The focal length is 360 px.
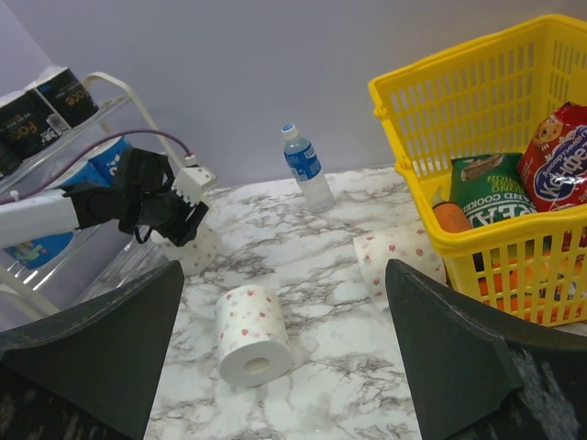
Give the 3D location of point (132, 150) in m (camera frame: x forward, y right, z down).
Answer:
(0.574, -0.261, -0.114)

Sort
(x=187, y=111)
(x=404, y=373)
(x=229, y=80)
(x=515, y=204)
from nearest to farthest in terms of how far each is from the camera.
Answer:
1. (x=404, y=373)
2. (x=515, y=204)
3. (x=229, y=80)
4. (x=187, y=111)

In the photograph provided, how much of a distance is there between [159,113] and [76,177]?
323 millimetres

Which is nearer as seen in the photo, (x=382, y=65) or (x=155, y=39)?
(x=382, y=65)

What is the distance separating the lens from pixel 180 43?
81.3cm

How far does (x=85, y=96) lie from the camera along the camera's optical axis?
2.522ft

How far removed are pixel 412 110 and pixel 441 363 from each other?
26.08 inches

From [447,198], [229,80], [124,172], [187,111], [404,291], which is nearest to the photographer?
[404,291]

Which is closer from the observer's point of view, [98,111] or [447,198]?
[447,198]

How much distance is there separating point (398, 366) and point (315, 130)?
0.57 meters

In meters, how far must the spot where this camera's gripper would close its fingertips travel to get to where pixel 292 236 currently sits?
0.65

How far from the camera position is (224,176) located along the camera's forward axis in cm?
106.2

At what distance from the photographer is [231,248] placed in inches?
33.38

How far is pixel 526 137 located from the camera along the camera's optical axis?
698 millimetres

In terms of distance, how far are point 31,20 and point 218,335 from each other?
3.034ft

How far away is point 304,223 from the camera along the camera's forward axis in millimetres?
820

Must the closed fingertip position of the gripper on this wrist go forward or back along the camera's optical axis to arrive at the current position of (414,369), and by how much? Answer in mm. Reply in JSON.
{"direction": "back", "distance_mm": 35}

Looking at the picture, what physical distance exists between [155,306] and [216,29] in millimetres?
792

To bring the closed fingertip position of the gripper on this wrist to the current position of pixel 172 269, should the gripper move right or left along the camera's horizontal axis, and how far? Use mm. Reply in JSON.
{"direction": "left", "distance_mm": 41}

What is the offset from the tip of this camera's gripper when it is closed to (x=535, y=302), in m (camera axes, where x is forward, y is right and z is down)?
(0.261, 0.282, 0.074)

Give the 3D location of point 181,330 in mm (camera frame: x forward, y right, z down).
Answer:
(712, -227, 216)

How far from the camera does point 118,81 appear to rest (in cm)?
79.7

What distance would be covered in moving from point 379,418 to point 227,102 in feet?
2.45

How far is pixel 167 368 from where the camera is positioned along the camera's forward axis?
0.65 m

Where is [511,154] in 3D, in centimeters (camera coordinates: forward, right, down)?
(62.5, 37.7, -11.8)

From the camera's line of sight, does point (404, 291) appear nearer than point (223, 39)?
Yes

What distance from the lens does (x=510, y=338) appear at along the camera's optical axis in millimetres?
67
